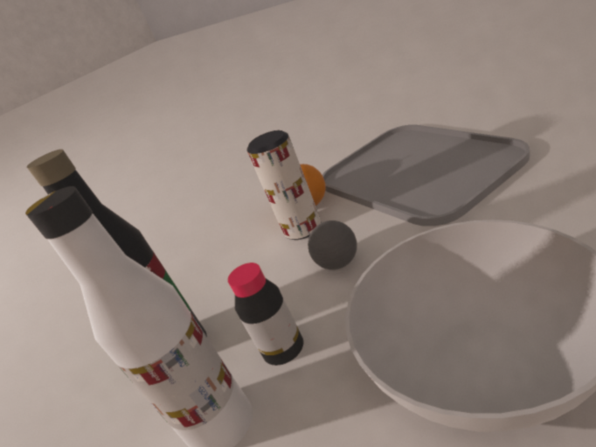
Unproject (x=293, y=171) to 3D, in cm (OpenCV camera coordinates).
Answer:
(-0.5, -6.2, 52.8)

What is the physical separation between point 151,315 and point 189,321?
0.034 meters

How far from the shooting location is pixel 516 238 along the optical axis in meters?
0.361

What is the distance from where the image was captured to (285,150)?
51.5cm

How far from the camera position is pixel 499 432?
291mm

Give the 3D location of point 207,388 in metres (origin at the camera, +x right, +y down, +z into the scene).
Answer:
(-0.067, 0.122, 0.326)

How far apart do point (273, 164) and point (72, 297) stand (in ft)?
1.232

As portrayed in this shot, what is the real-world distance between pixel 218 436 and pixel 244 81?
51.05 inches

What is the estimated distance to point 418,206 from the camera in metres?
0.542

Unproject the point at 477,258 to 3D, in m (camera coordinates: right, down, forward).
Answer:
(0.158, 0.031, 0.383)

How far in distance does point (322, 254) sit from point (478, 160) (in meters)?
0.268

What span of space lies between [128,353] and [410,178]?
17.18 inches

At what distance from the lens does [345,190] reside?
25.07 inches

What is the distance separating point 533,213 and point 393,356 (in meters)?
0.239

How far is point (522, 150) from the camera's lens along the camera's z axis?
1.853 feet

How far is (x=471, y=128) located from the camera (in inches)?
26.40

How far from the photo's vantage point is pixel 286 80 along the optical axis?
4.280 ft

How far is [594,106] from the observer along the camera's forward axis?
60.1 centimetres
